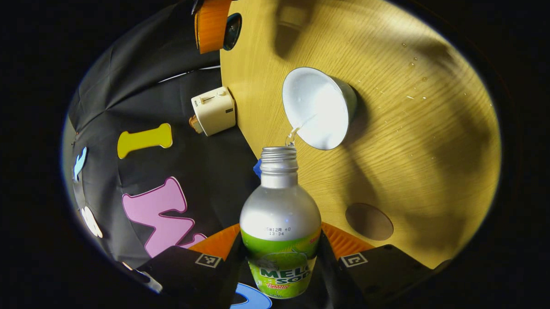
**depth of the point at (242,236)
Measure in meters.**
I'd say 0.096m.

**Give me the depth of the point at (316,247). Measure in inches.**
I'd estimate 3.5in.

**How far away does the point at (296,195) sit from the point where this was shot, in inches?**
Approximately 3.7in.

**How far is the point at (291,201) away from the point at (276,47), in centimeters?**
Somewhere around 27.9cm.

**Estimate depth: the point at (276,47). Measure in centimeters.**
It's about 19.9cm away.

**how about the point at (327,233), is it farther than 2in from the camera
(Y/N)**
Y

